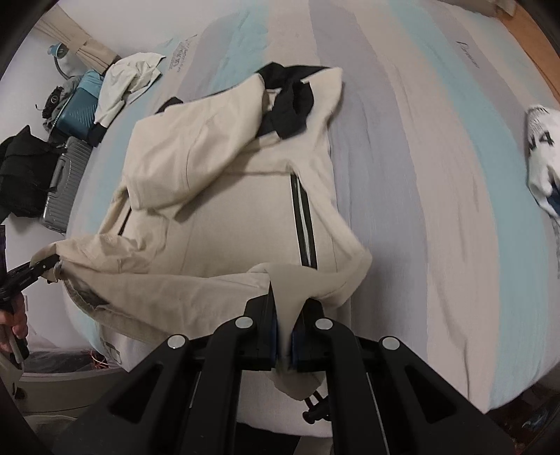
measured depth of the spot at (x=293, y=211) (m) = 0.30
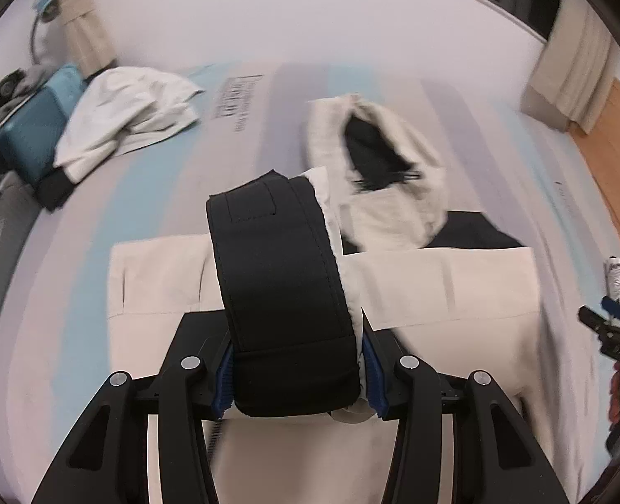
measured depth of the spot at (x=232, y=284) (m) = 0.09
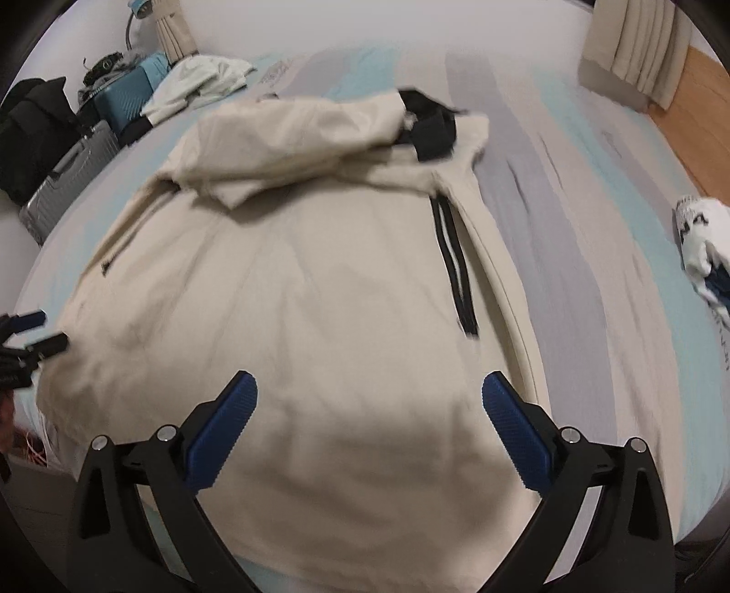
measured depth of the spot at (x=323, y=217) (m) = 0.25
